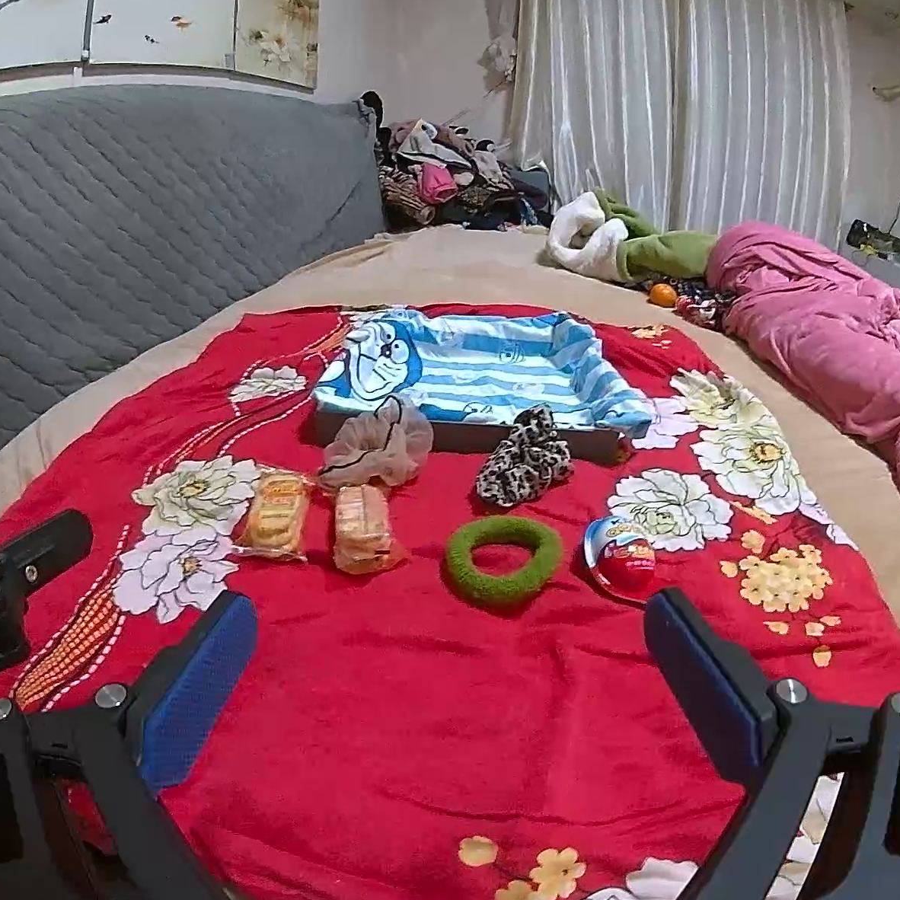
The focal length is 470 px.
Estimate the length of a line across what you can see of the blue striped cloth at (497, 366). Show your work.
True span ≈ 32.1 cm
Endpoints: (340, 354), (621, 376)
Span in pixels = √((621 - 340)² + (376 - 354)²) = 282 px
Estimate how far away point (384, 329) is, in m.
0.615
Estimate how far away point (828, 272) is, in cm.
68.0
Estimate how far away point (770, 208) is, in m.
2.080
